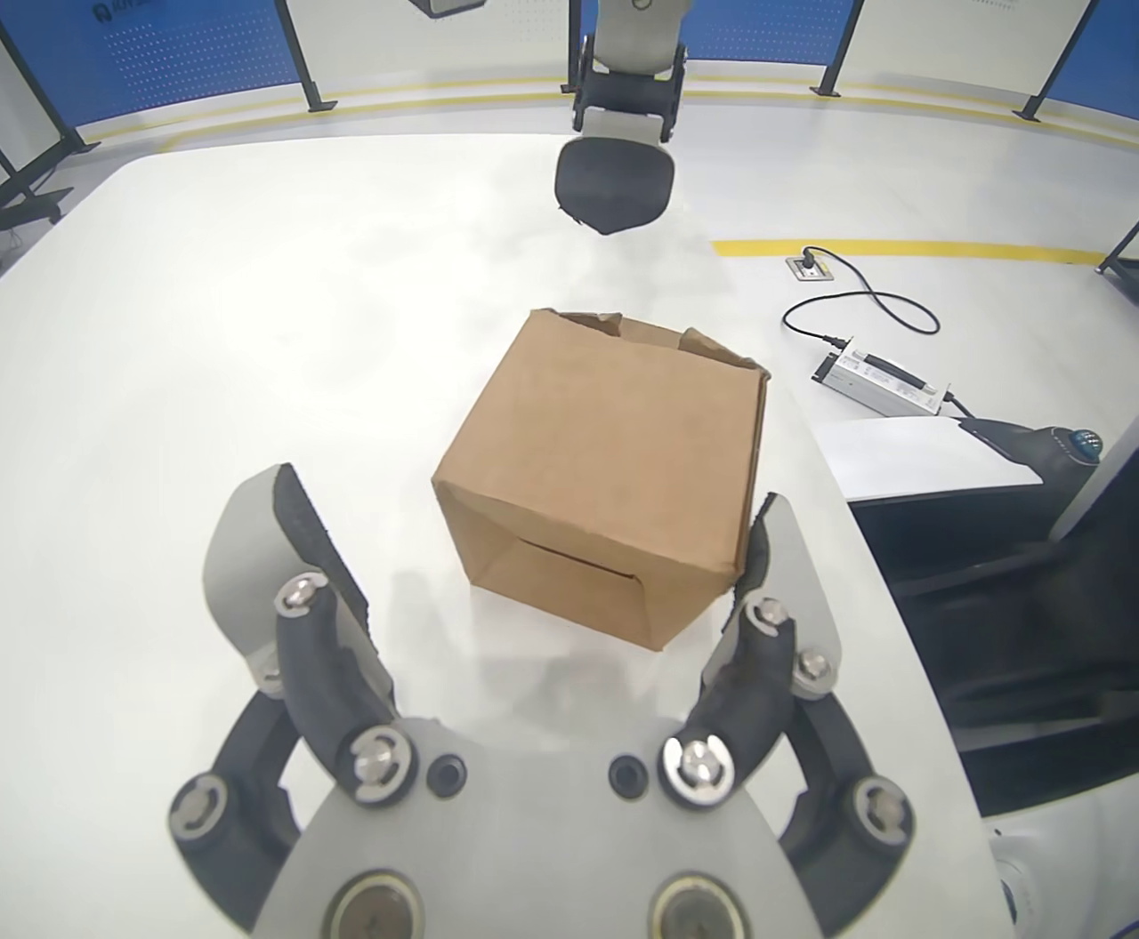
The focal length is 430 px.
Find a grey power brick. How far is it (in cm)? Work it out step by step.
Position in the image: (875, 381)
Endpoints: (868, 407), (891, 362)
Size in pixels = √((891 − 868)² + (407 − 362)²) = 51 px
Physical size ≈ 12.3 cm
Depth = focal length × physical size / size in pixels = 430 × 12.3 / 51 = 103.7 cm
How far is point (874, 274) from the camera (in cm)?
131.5
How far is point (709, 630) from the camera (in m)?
0.172
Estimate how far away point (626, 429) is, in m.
0.116
